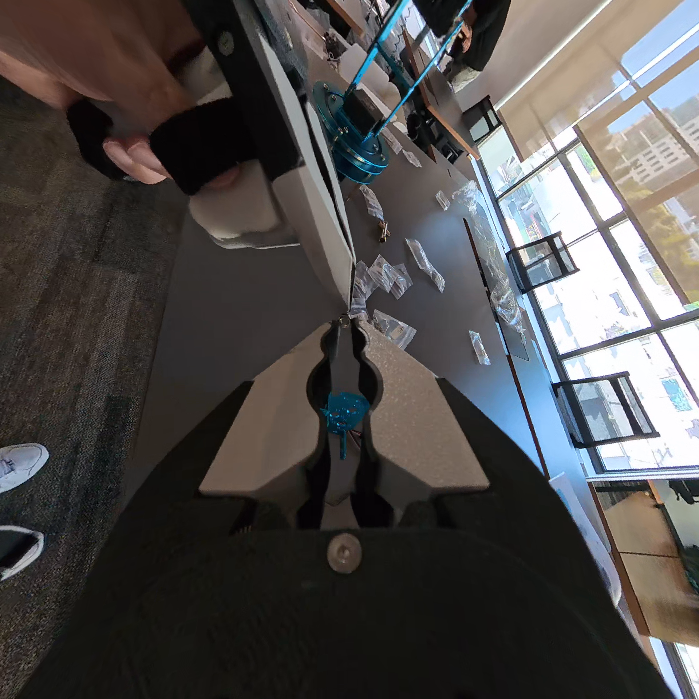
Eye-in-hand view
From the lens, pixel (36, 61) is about 0.11 m away.
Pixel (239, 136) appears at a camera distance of 0.11 m.
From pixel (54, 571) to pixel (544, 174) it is 5.27 m.
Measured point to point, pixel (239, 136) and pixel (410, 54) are 3.52 m apart.
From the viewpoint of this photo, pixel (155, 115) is 0.11 m away.
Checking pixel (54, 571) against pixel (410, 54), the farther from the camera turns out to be pixel (410, 54).
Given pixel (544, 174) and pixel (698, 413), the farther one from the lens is pixel (544, 174).
